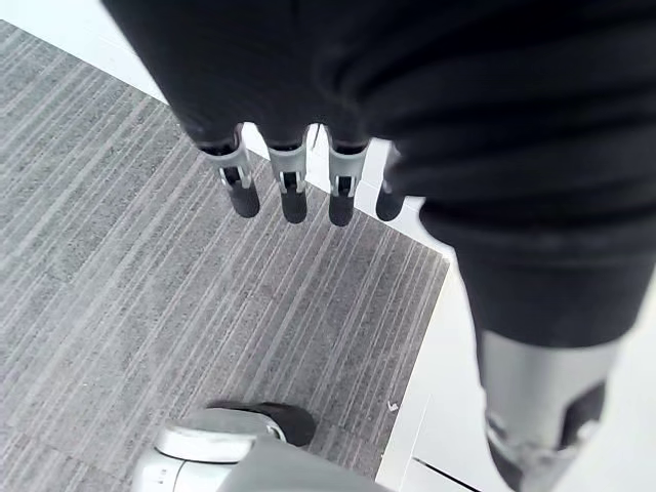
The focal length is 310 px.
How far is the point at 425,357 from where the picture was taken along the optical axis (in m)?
0.62

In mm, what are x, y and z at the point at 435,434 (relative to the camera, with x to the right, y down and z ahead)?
(148, 281, 475)

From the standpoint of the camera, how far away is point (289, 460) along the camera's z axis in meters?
0.23

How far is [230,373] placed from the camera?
570 millimetres

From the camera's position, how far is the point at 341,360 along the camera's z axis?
0.62 meters

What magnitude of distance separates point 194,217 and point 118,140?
219mm

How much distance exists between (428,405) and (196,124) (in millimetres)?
562

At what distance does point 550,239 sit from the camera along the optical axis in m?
0.06

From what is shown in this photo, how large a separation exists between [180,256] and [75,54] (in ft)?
1.64

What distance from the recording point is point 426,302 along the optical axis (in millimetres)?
691

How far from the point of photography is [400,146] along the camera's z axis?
0.07 m

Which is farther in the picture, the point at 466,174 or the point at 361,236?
the point at 361,236

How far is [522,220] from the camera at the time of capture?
65 millimetres

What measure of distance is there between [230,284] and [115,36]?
0.50 metres

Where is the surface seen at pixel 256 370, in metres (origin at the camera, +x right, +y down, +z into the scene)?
(-0.151, 0.225, 0.581)

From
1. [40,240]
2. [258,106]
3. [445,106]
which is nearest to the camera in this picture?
[445,106]

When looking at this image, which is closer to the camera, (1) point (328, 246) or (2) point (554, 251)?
(2) point (554, 251)

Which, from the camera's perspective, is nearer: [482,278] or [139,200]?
[482,278]

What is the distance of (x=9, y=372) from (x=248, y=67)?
71.1 centimetres

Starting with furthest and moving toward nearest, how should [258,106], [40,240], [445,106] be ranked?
[40,240], [258,106], [445,106]

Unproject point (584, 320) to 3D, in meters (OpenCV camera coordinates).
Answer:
(0.060, 0.017, 0.076)

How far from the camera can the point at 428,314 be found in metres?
0.68

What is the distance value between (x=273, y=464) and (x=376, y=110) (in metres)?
0.24
